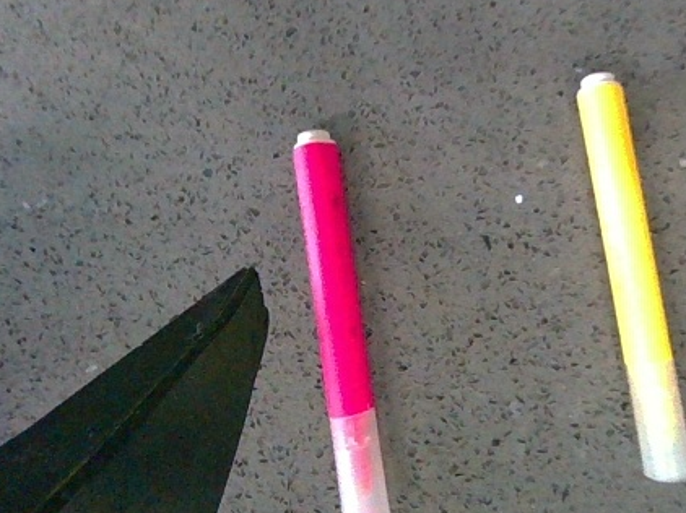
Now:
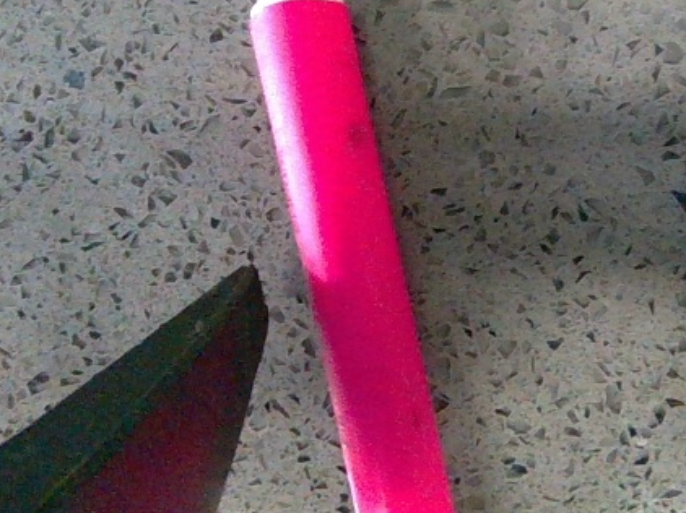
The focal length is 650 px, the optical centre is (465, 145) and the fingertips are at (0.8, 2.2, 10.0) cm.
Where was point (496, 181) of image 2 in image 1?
[400, 227]
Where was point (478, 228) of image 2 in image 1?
[390, 249]
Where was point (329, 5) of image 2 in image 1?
[328, 145]
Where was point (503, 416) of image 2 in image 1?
[397, 340]
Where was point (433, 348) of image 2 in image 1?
[366, 306]
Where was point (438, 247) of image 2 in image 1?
[371, 257]
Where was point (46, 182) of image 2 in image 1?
[188, 221]
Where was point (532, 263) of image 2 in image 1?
[414, 266]
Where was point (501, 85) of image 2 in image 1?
[404, 183]
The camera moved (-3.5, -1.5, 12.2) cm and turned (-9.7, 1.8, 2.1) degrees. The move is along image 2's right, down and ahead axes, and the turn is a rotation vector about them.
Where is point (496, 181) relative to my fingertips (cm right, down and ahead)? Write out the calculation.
In image 1: (400, 227)
Lens distortion: small
With the camera's turn undone = (400, 227) rotated by (9.7, -1.8, -2.1) degrees = (381, 119)
Shift in x = 381 − 496 = -115 px
Pixels from centre = 381 − 465 = -84 px
Depth = (focal length × move right − pixels from centre × move ahead) ÷ shift = (650 × (-3.5) − (-84) × 12.2) ÷ (-115) = (-2275 − (-1024.8)) ÷ (-115) = -1250.2 ÷ (-115) = 10.9 cm
Right of the camera = (x − centre x) × depth ÷ focal length = (496 − 465) × 10.9 ÷ 650 = 0.5 cm
Down from the camera = (y − centre y) × depth ÷ focal length = (181 − 145) × 10.9 ÷ 650 = 0.6 cm
Offset = (right, down, depth) − fingertips = (0.5, 0.6, 10.9) − (0.8, 2.2, 10.0) = (-0.3, -1.6, 0.9) cm
Would closing now pinch that exact spot? no
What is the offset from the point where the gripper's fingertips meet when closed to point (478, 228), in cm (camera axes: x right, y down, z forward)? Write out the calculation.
In image 1: (390, 249)
Lens distortion: small
With the camera's turn undone = (390, 249) rotated by (9.7, -1.8, -2.1) degrees = (372, 141)
Shift in x = 372 − 478 = -106 px
Pixels from centre = 372 − 465 = -93 px
Depth = (focal length × move right − pixels from centre × move ahead) ÷ shift = (650 × (-3.5) − (-93) × 12.2) ÷ (-106) = (-2275 − (-1134.6)) ÷ (-106) = -1140.4 ÷ (-106) = 10.8 cm
Right of the camera = (x − centre x) × depth ÷ focal length = (478 − 465) × 10.8 ÷ 650 = 0.2 cm
Down from the camera = (y − centre y) × depth ÷ focal length = (228 − 145) × 10.8 ÷ 650 = 1.4 cm
Offset = (right, down, depth) − fingertips = (0.2, 1.4, 10.8) − (0.8, 2.2, 10.0) = (-0.6, -0.8, 0.8) cm
Would closing now pinch that exact spot? maybe
